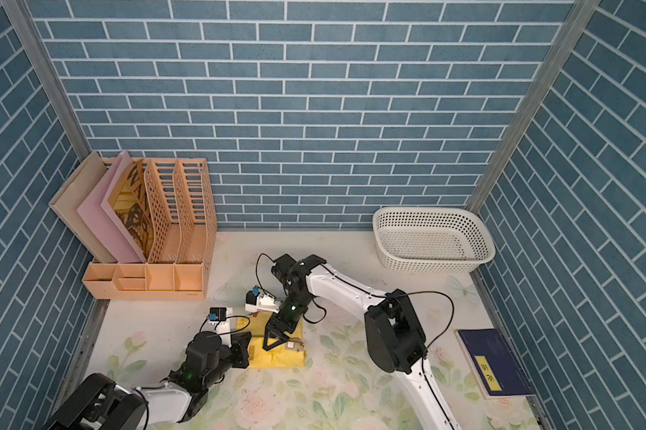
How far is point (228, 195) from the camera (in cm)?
117.3
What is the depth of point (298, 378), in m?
0.905
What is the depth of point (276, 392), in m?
0.880
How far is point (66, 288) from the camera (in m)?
0.941
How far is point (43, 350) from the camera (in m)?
0.854
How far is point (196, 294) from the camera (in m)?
1.025
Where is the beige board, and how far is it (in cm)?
(66, 203), 88.3 cm
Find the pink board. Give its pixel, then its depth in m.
(99, 211), 0.872 m
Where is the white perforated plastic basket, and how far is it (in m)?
(409, 241), 1.200 m
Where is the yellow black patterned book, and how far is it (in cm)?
(130, 200), 100.6 cm
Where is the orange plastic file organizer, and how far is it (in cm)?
(181, 263), 108.8 cm
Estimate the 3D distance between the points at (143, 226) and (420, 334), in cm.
80.5
